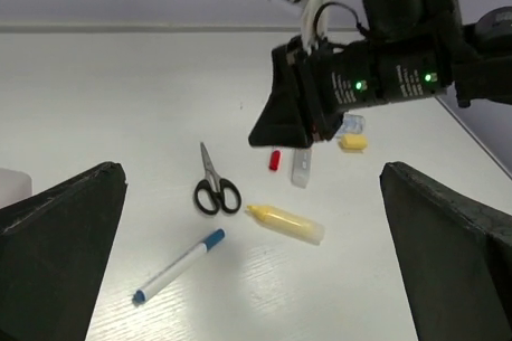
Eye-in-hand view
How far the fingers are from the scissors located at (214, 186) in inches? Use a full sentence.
Right now, the scissors located at (214, 186) is 16.1 in from the gripper tips.
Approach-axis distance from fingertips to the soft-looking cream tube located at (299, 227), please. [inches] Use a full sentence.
Depth-wise, along the approach, the soft-looking cream tube located at (299, 227) lies in front of the fingers by 6.2 in.
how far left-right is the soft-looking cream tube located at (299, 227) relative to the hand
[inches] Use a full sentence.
The side offset from the fingertips to the soft-looking cream tube located at (299, 227) works out to 1.8 in right.
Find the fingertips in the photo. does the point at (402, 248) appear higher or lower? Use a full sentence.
The point at (402, 248) is lower in the photo.
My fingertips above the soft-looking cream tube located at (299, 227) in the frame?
Yes.
